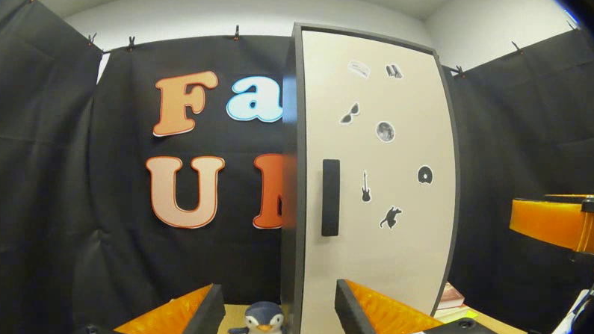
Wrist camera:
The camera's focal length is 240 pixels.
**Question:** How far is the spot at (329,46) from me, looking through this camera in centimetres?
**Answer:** 46.3

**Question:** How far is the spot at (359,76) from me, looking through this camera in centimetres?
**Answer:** 46.4

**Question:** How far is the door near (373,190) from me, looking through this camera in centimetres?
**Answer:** 44.6

